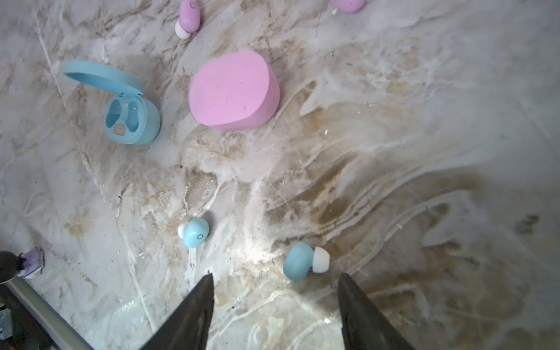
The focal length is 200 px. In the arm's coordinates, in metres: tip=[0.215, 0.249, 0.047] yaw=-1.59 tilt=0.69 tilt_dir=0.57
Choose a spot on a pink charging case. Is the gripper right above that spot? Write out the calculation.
Pink charging case: pixel (234, 95)
Going straight down, the gripper lands at: (287, 270)
Offset right in the picture ≈ -0.025 m
Offset up in the picture ≈ 0.095 m
Picture right, in the arm's axes = (cos(yaw), sin(yaw)) = (cos(-1.59), sin(-1.59)) = (-0.019, -1.000)
Picture up, in the arm's axes = (-sin(yaw), cos(yaw)) = (1.000, -0.019)
Move = offset right * picture right + offset up * picture up = -0.025 * (-0.019, -1.000) + 0.095 * (1.000, -0.019) = (0.095, 0.023) m
Goal = tip + move = (0.215, 0.249) + (0.095, 0.023) = (0.310, 0.272) m
Length of the move = sqrt(0.095^2 + 0.023^2) = 0.098 m
Lined up (within 0.02 m)? 0.098 >= 0.02, so no
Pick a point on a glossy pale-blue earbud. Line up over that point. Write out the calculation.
Glossy pale-blue earbud: pixel (193, 232)
Going straight down, the gripper lands at: (287, 270)
Offset right in the picture ≈ -0.069 m
Offset up in the picture ≈ 0.016 m
Picture right, in the arm's axes = (cos(yaw), sin(yaw)) = (cos(-1.59), sin(-1.59)) = (-0.019, -1.000)
Picture up, in the arm's axes = (-sin(yaw), cos(yaw)) = (1.000, -0.019)
Move = offset right * picture right + offset up * picture up = -0.069 * (-0.019, -1.000) + 0.016 * (1.000, -0.019) = (0.017, 0.069) m
Goal = tip + move = (0.215, 0.249) + (0.017, 0.069) = (0.232, 0.318) m
Length of the move = sqrt(0.017^2 + 0.069^2) = 0.071 m
Lined up before the move (within 0.02 m)? 0.071 >= 0.02, so no
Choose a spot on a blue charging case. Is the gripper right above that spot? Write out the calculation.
Blue charging case: pixel (133, 118)
Going straight down, the gripper lands at: (287, 270)
Offset right in the picture ≈ -0.138 m
Offset up in the picture ≈ 0.102 m
Picture right, in the arm's axes = (cos(yaw), sin(yaw)) = (cos(-1.59), sin(-1.59)) = (-0.019, -1.000)
Picture up, in the arm's axes = (-sin(yaw), cos(yaw)) = (1.000, -0.019)
Move = offset right * picture right + offset up * picture up = -0.138 * (-0.019, -1.000) + 0.102 * (1.000, -0.019) = (0.105, 0.136) m
Goal = tip + move = (0.215, 0.249) + (0.105, 0.136) = (0.320, 0.385) m
Length of the move = sqrt(0.105^2 + 0.136^2) = 0.172 m
Lined up (within 0.02 m)? 0.172 >= 0.02, so no
